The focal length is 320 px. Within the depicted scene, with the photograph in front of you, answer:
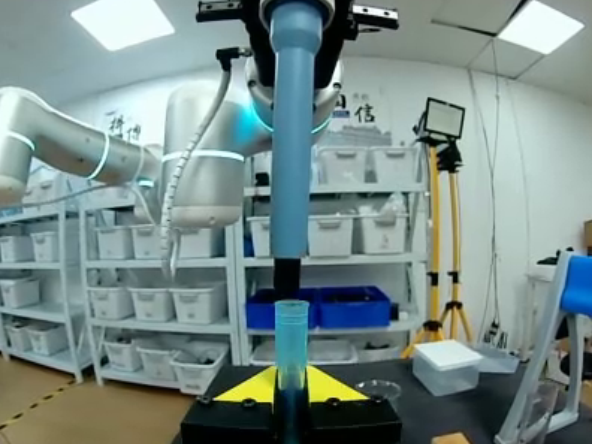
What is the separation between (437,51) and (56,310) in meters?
3.949

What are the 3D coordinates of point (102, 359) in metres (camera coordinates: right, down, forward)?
(-1.571, 1.066, 2.016)

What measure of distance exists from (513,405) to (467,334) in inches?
72.93

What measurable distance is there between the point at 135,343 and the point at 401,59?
3155mm

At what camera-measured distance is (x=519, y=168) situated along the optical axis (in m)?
2.314

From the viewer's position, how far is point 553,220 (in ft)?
7.404

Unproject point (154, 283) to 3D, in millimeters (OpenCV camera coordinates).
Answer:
(-1147, 476, 2344)

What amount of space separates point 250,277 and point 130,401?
1.248 metres

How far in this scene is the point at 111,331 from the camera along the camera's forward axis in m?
2.166

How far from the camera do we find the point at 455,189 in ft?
6.365

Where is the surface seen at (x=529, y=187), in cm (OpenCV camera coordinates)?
(212.5, -37.5, 229.4)

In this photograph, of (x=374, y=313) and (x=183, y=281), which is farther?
(x=183, y=281)

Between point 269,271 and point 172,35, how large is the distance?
2.005 meters

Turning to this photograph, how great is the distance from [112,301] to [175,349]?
21.70 inches

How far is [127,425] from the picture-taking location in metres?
1.378

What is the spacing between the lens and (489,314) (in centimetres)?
221.3

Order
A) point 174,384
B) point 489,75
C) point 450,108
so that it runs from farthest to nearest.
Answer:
point 489,75
point 174,384
point 450,108

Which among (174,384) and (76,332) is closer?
(174,384)

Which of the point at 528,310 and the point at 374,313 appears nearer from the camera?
the point at 374,313

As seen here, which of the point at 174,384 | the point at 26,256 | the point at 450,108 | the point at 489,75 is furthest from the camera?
the point at 489,75

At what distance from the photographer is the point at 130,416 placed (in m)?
1.480

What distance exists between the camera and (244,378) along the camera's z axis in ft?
1.999

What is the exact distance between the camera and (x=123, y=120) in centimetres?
251.6
